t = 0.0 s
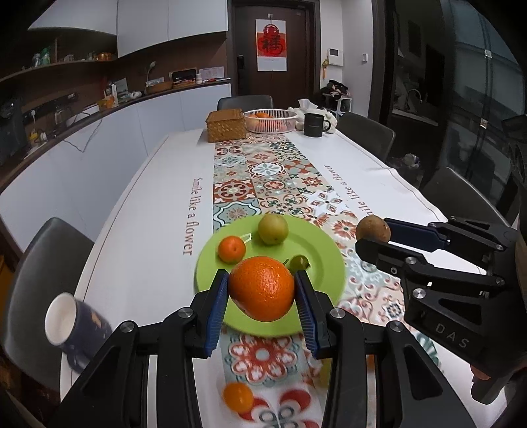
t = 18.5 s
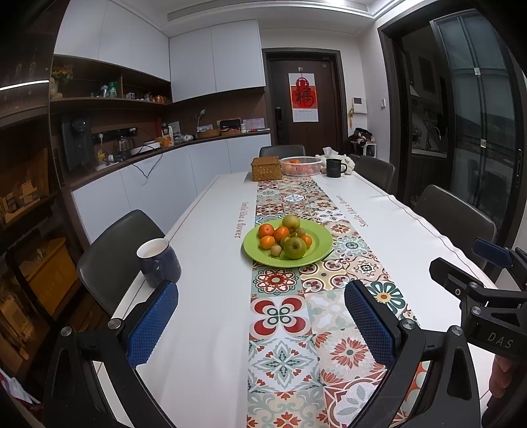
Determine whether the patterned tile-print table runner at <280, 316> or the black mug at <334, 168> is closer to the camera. the patterned tile-print table runner
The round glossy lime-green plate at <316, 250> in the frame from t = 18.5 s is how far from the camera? 17.8 in
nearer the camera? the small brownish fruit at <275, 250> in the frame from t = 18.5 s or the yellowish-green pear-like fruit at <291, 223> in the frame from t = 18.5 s the small brownish fruit
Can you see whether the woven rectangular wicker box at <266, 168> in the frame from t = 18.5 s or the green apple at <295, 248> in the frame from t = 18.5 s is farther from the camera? the woven rectangular wicker box
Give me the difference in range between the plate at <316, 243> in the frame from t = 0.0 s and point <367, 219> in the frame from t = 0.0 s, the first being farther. 7.2 in
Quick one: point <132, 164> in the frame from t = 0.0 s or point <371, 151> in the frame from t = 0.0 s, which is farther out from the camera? point <132, 164> in the frame from t = 0.0 s
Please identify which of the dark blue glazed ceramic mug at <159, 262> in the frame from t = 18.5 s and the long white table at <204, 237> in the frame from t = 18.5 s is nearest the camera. the dark blue glazed ceramic mug
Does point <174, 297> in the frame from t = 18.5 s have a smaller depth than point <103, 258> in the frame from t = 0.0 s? yes
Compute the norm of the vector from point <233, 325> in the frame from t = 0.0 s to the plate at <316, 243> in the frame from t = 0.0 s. 7.2 in
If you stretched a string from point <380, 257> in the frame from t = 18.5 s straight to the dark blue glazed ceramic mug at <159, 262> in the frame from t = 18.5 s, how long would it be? 19.2 in
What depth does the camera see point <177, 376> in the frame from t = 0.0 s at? 1.7 in
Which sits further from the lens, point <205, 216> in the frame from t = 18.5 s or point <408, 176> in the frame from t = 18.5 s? point <408, 176> in the frame from t = 18.5 s
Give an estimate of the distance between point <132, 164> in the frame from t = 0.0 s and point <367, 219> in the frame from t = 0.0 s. 67.5 in
